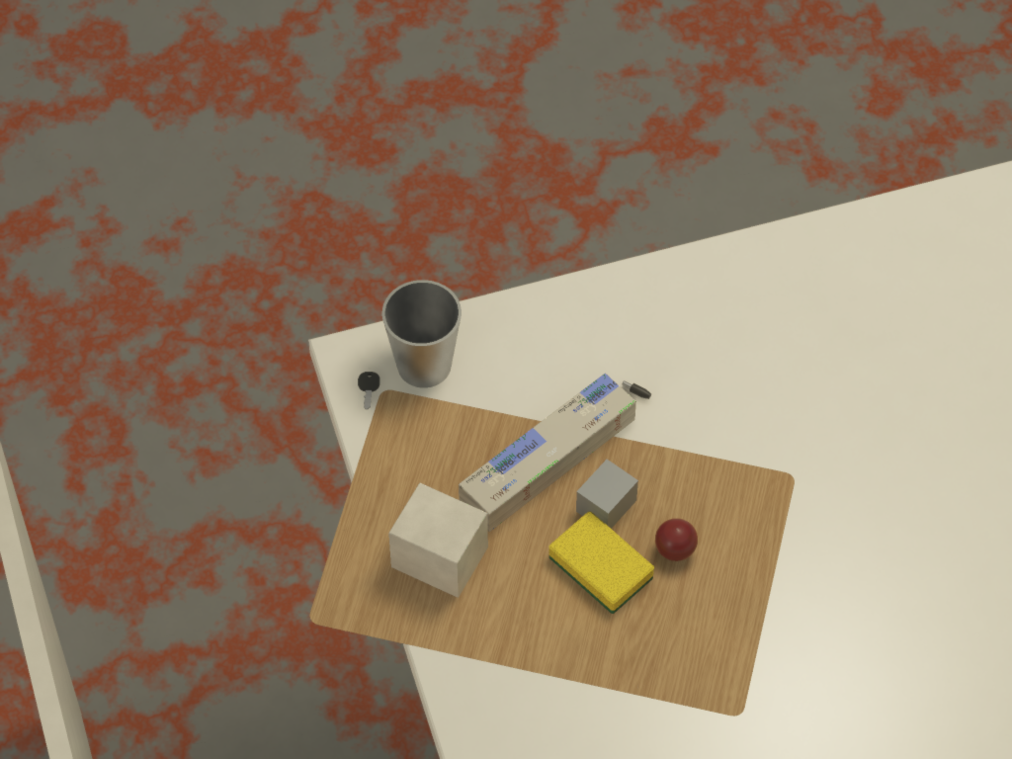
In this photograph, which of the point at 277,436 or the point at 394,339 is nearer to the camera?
the point at 394,339

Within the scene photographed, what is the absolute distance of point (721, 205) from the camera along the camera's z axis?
3.920 metres

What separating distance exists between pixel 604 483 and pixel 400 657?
31.58 inches

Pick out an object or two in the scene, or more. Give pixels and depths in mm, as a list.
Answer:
- key [369, 385]: 2925 mm

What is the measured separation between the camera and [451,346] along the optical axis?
2872 mm

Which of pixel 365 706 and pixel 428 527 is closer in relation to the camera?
pixel 428 527

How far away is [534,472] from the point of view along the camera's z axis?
9.281 feet

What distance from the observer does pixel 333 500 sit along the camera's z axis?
3668 mm

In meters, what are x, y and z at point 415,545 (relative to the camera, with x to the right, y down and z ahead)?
(-0.088, 0.161, 2.747)

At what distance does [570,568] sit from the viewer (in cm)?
279.2

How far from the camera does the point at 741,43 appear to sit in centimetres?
407.3

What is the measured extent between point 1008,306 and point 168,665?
1190 mm

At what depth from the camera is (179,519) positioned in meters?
3.654

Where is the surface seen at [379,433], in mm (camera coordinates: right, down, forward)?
(-130, 55, 2898)

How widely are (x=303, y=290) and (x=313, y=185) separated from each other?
0.580ft

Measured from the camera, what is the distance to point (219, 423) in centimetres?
373.2

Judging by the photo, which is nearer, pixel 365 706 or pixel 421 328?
pixel 421 328

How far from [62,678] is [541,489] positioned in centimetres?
56.8
